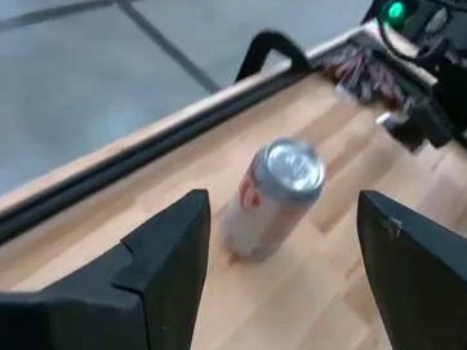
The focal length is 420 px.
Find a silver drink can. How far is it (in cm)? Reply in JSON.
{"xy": [280, 186], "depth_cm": 33.7}
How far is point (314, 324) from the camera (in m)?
0.395
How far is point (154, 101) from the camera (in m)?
1.727
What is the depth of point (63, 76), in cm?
165.7
